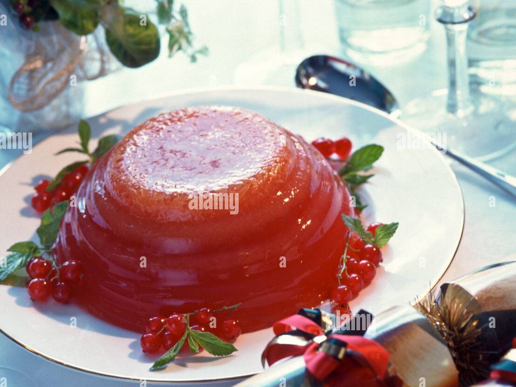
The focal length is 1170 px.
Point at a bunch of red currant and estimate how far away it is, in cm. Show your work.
Pixel: (178, 327)
Opposite edges: (141, 336), (237, 322)
Size in pixels = √((237 − 141)² + (336 − 322)²) = 97 px
Physical size ≈ 5.2 cm
Depth = focal length × physical size / size in pixels = 1170 × 5.2 / 97 = 62.7 cm
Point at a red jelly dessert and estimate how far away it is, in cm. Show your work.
Pixel: (207, 222)
Opposite edges: (60, 236), (350, 207)
Size in pixels = √((350 − 60)² + (236 − 207)²) = 291 px
Physical size ≈ 16.5 cm
Depth = focal length × physical size / size in pixels = 1170 × 16.5 / 291 = 66.3 cm
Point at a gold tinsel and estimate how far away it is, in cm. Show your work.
Pixel: (458, 336)
Opposite edges: (430, 293), (482, 379)
Size in pixels = √((482 − 430)² + (379 − 293)²) = 100 px
Physical size ≈ 4.7 cm
Depth = focal length × physical size / size in pixels = 1170 × 4.7 / 100 = 55.0 cm
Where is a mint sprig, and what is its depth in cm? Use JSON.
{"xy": [30, 246], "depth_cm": 69.2}
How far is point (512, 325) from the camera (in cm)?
54.1
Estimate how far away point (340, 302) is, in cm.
64.2
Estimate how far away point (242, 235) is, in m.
0.65
